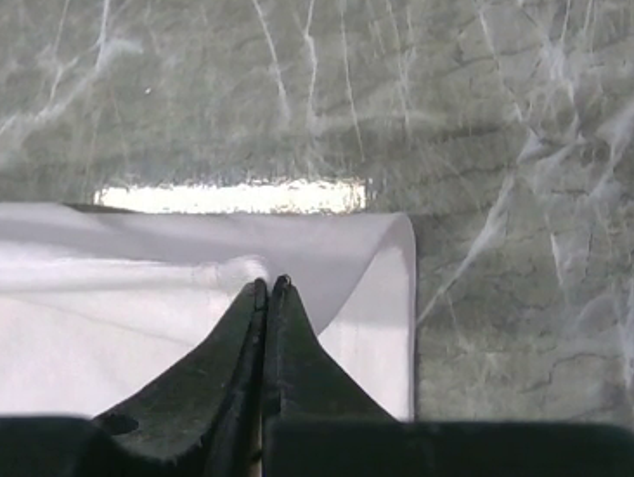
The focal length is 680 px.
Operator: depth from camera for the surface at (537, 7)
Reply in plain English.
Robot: The scene depth at the surface at (537, 7) is 8.3 inches.
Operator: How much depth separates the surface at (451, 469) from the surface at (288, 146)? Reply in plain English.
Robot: The camera's distance to the surface at (288, 146) is greater than its distance to the surface at (451, 469) by 8.4 inches.
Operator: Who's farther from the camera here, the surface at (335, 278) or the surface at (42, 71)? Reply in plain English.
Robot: Given the surface at (335, 278) and the surface at (42, 71), the farther one from the lens is the surface at (42, 71).
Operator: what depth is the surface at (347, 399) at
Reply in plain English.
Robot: The camera is separated from the surface at (347, 399) by 3.3 inches.
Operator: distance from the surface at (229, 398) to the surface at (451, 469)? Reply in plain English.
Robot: Measured point to point, the surface at (229, 398) and the surface at (451, 469) are 2.2 inches apart.
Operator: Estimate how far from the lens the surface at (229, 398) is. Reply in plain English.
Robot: The scene depth at the surface at (229, 398) is 3.4 inches.
